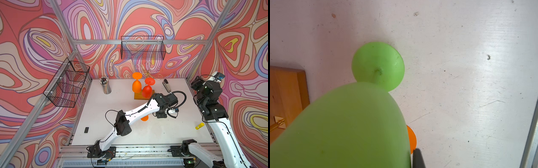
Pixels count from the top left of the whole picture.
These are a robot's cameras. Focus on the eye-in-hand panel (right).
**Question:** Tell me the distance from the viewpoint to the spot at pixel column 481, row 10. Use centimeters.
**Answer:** Roughly 19.0 cm.

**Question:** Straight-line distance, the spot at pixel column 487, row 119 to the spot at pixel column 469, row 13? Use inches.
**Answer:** Roughly 6.2 in in a straight line.

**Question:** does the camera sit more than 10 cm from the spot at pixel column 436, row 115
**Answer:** Yes

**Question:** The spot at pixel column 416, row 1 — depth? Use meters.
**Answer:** Roughly 0.202 m.

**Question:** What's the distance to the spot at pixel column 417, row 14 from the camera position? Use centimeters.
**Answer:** 20.7 cm from the camera.

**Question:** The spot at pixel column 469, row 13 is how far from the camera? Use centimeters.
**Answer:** Estimated at 19.4 cm.

